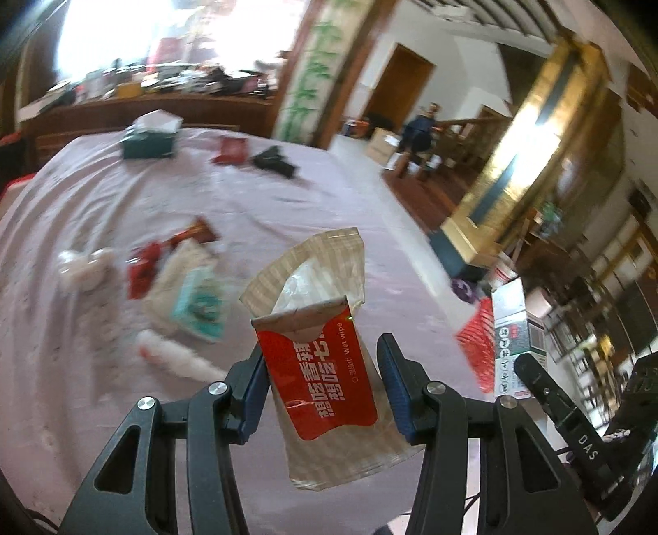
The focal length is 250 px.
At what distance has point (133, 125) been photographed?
388 mm

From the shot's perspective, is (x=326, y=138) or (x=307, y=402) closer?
(x=307, y=402)

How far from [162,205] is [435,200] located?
278.8 centimetres

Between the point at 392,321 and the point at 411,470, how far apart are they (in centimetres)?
21.3

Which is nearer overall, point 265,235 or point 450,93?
point 265,235

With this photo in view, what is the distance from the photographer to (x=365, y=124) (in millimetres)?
3948

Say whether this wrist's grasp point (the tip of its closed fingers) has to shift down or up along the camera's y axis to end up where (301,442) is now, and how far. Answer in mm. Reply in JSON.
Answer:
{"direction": "down", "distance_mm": 38}

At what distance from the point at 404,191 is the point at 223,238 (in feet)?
9.149

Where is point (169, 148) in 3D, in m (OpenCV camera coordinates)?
(-0.356, -0.281, 0.436)

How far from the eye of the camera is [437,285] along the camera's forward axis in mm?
1871

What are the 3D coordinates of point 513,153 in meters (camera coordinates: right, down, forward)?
(1.420, -0.919, 1.375)

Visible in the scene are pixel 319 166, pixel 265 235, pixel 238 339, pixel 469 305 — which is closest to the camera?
pixel 238 339

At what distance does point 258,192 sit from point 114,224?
284 millimetres

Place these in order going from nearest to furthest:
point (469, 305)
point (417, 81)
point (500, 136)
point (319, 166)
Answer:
1. point (319, 166)
2. point (469, 305)
3. point (500, 136)
4. point (417, 81)

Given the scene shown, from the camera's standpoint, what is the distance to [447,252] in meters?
2.059

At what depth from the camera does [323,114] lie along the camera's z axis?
947 millimetres

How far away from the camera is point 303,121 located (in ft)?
3.198

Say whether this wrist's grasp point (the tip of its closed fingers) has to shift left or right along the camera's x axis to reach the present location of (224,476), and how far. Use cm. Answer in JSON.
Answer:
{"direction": "left", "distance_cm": 2.4}

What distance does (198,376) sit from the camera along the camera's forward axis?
0.205 m

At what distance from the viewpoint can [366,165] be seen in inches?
124.10

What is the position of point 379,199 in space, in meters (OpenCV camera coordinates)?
(0.544, -0.783, 2.548)

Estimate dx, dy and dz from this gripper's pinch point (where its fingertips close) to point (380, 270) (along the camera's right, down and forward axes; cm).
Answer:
(9.1, -4.1, 30.0)

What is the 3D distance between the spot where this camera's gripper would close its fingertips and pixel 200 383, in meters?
0.170

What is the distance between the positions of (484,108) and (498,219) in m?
4.206

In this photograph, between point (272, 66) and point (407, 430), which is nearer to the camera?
point (407, 430)

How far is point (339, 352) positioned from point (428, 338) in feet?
1.011

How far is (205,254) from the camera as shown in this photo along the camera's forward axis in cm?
29.9
